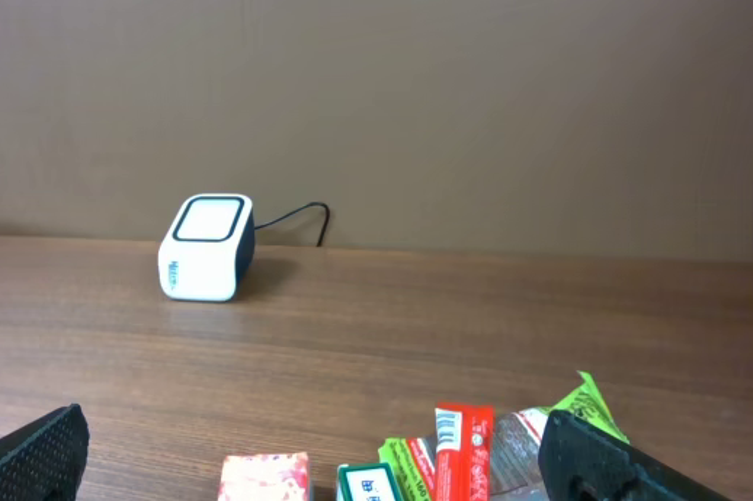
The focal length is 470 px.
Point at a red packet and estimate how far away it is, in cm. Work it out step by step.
Pixel: (461, 420)
Opposite edges: (436, 462), (488, 464)
Span in pixels = √((488 - 436)² + (464 - 462)²) = 52 px
Physical span ≈ 2.9 cm
Depth = focal length · physical span / span in pixels = 470 · 2.9 / 52 = 26.2 cm
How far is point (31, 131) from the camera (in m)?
0.67
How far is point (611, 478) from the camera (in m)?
0.07
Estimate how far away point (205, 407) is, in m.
0.37
